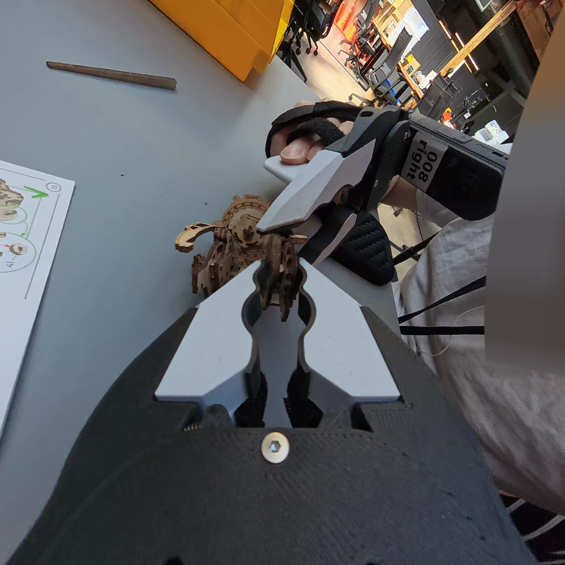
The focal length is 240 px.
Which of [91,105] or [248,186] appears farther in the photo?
[248,186]

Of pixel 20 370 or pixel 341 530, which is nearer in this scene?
pixel 341 530

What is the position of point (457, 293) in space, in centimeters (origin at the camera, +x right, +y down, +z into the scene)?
(22.3, 1.4, 30.2)

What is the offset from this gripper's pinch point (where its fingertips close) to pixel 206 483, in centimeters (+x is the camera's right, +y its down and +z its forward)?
(-1.4, 5.3, -10.7)

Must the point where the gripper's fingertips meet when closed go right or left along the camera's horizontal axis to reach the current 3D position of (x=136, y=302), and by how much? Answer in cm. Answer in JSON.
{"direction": "left", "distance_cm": 8.8}

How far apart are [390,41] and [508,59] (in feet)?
10.178

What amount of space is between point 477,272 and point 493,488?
34.5cm

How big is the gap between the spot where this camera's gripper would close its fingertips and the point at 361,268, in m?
0.178

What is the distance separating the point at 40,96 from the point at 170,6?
0.246 meters

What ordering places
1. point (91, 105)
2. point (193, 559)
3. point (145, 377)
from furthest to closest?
point (91, 105), point (145, 377), point (193, 559)

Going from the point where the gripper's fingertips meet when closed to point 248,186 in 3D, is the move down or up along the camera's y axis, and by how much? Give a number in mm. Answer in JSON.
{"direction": "up", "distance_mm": 89}

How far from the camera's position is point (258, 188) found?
26.2cm

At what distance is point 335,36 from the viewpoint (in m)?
4.585

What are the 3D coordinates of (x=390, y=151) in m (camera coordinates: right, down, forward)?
(0.081, -0.098, 0.178)

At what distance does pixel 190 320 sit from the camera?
0.089m

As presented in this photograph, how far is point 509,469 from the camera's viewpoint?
0.255m

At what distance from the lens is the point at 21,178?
0.135m

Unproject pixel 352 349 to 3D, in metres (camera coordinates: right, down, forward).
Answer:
(0.023, 0.022, 0.077)

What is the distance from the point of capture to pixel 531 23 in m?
4.608

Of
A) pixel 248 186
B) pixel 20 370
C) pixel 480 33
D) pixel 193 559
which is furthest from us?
pixel 480 33

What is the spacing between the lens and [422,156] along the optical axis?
0.636 ft

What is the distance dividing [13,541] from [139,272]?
0.120 metres

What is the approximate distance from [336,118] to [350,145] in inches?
2.60

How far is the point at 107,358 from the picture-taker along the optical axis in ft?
0.406

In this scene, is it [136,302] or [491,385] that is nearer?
[136,302]

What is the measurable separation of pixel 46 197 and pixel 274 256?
138 millimetres

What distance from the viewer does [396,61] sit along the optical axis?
3495 mm
